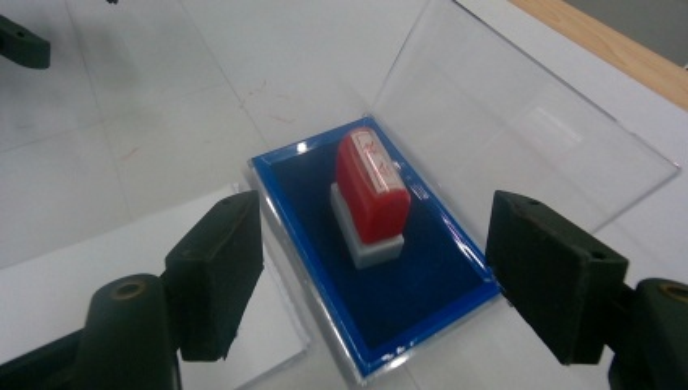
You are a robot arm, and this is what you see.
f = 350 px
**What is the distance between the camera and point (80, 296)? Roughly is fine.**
About 0.17 m.

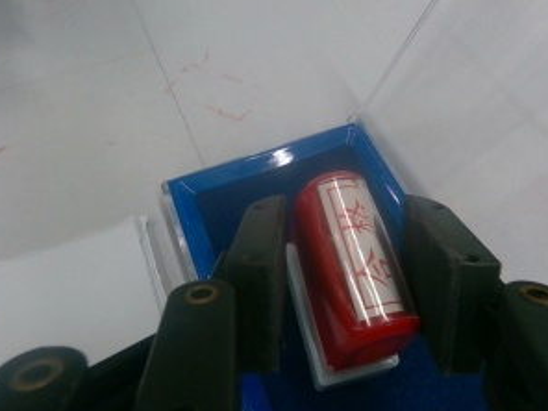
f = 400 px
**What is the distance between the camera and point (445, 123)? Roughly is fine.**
About 0.19 m.

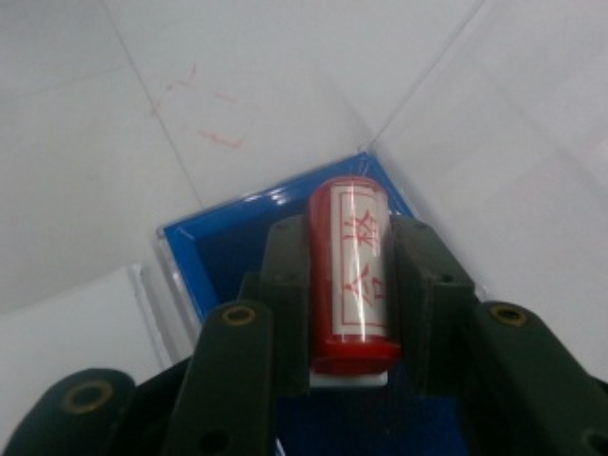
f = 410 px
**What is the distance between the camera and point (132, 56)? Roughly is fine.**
About 0.19 m.

